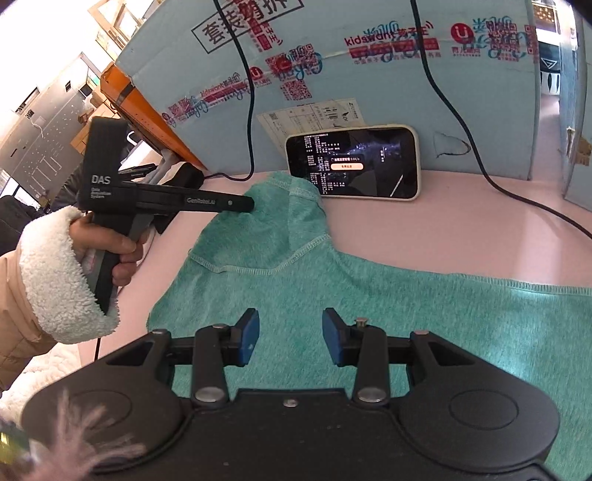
Compute the norm of the vector from the phone at (353, 167) to the blue box at (370, 93). In meters, please. Leave out the unit.
Answer: 0.080
Compute the norm of the vector from the pink worktop at (444, 229) to the teal fleece garment at (333, 296). In meters, please. Leave out the unit.
Answer: 0.115
Compute the norm of the vector from the spot at (383, 177) to the fleece-cuffed sleeve at (56, 274). In meters, please. Leave out the unit.
Answer: 0.323
Compute the norm of the vector from the spot at (217, 61) to the spot at (359, 134). In meters, please. Leave out the unit.
Answer: 0.173
Compute the norm of the vector from the spot at (117, 277) to the spot at (154, 173). In meters, please. Leave out the unit.
Answer: 0.452
